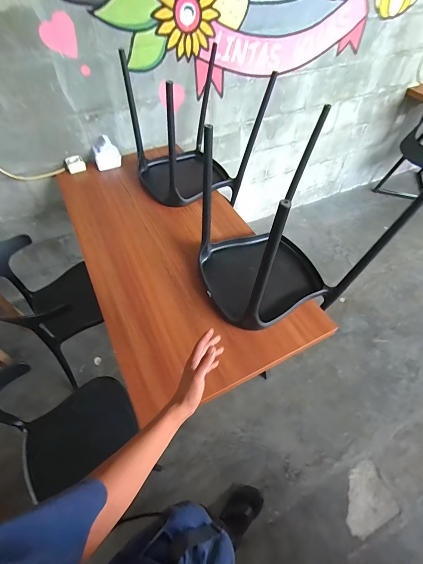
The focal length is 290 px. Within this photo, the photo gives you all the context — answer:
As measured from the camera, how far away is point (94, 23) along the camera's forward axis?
3.341ft

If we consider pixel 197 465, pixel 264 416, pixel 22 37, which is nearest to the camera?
pixel 22 37

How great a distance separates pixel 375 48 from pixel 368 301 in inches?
58.22

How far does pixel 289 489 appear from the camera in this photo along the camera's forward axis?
1.229 m

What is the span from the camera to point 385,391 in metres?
1.448

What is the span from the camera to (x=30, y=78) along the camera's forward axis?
3.457 feet

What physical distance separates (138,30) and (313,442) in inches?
74.34

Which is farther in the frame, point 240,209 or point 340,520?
point 240,209

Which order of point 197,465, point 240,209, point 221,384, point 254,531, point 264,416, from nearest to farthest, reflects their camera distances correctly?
point 221,384, point 254,531, point 197,465, point 264,416, point 240,209

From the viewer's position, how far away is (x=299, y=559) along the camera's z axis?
109.3 cm

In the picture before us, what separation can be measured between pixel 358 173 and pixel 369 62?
894 mm

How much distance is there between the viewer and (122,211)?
3.890ft

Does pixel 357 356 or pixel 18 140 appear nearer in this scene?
pixel 18 140

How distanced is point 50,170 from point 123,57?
0.579 metres

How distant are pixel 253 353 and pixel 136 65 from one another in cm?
121.6

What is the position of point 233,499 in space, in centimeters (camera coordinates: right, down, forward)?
(9.2, 90.0, 118.9)

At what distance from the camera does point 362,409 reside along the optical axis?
1.418m

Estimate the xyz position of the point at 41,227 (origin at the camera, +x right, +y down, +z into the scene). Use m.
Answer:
(-0.935, -0.299, 1.578)

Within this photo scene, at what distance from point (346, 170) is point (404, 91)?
0.597 metres

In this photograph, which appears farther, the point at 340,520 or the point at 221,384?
the point at 340,520

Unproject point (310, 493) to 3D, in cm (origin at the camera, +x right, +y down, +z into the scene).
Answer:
(42.2, 90.3, 122.4)

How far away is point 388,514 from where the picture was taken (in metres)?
1.185

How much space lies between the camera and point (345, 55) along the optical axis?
1583 mm
